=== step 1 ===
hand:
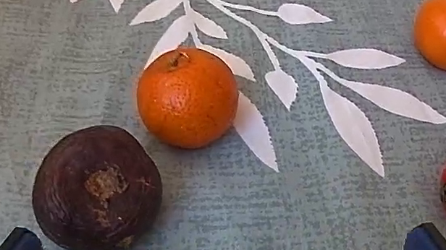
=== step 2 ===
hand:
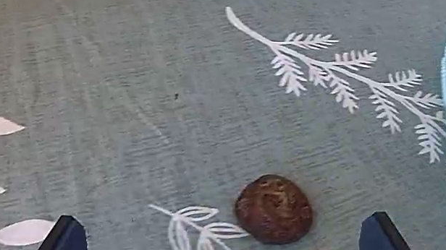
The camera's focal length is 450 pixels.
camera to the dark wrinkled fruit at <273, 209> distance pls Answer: 22.1 cm
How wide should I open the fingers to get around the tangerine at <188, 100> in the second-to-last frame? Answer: 3.8 cm
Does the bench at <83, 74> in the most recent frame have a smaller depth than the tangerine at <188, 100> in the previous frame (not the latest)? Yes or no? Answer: no
